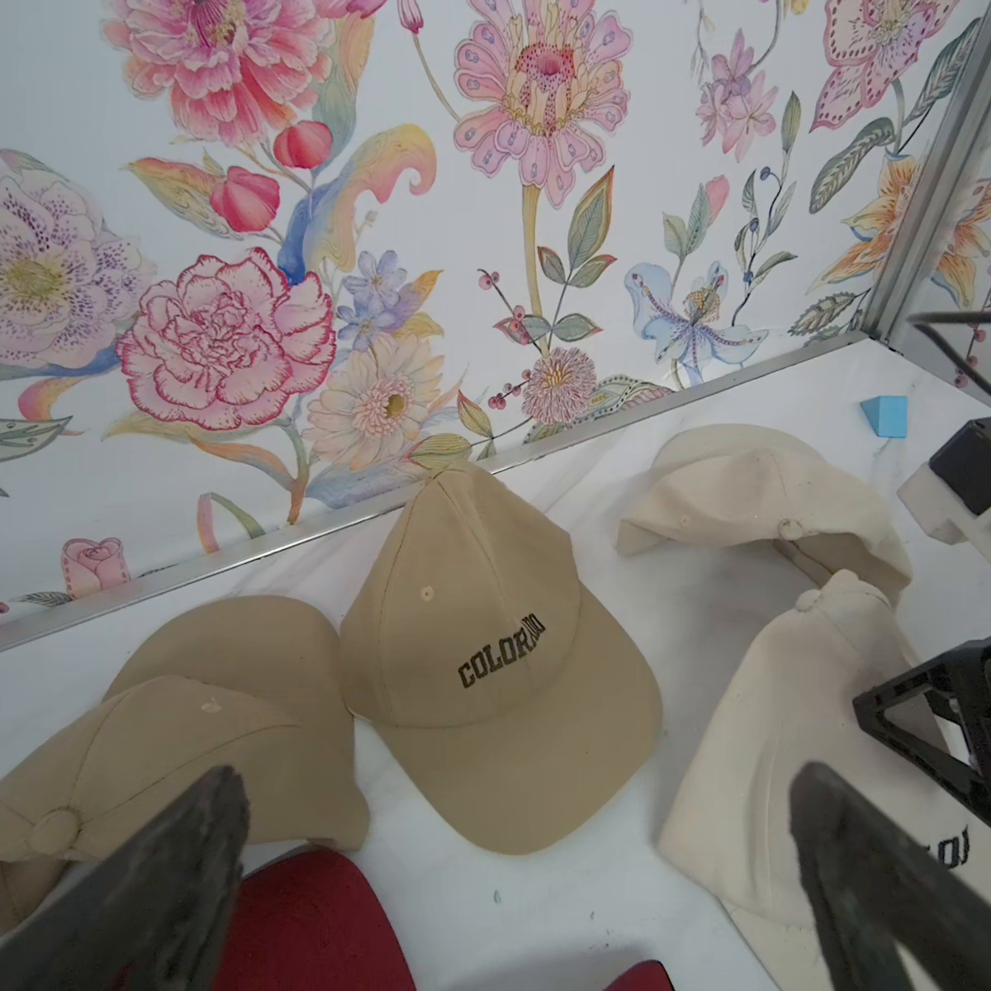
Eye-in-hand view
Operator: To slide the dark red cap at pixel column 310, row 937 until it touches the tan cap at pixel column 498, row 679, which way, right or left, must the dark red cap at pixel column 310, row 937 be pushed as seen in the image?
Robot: right
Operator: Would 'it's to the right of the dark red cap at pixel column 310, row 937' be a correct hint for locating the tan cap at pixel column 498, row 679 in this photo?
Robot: yes
